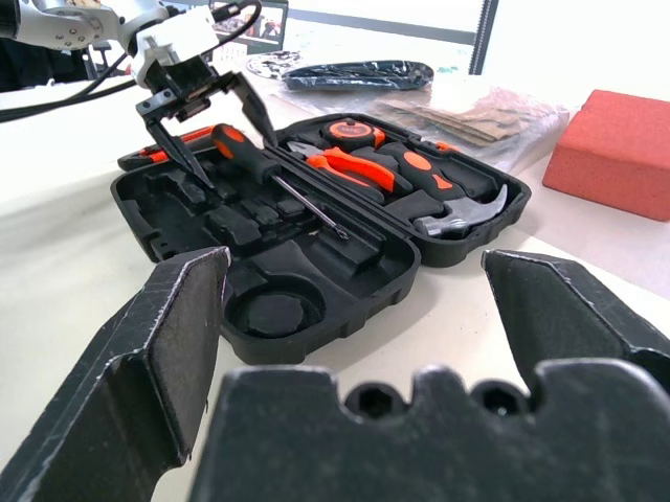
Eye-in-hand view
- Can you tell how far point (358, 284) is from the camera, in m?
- about 0.279 meters
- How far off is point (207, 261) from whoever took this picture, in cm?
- about 8.8 centimeters
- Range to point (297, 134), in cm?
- about 44.0 centimeters
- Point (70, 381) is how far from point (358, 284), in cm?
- about 22.9 centimeters
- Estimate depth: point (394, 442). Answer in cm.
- about 4.3 centimeters
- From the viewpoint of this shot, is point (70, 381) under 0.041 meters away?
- no
